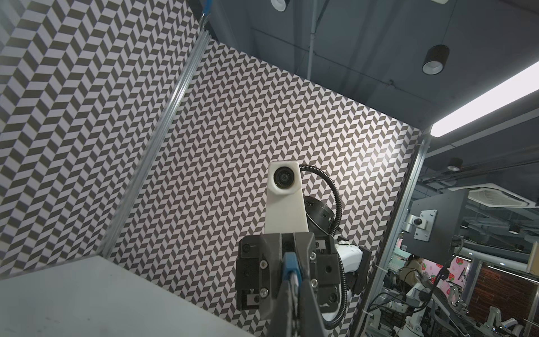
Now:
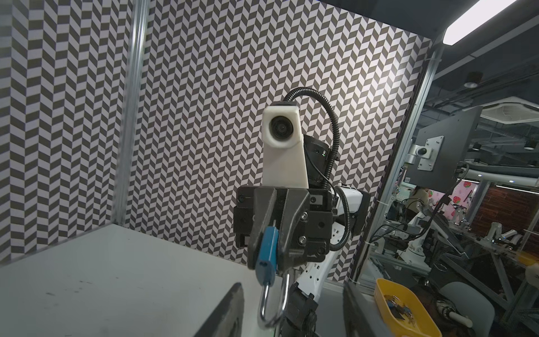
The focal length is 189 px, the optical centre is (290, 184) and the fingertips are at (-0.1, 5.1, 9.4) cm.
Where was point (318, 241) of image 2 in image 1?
[328, 287]
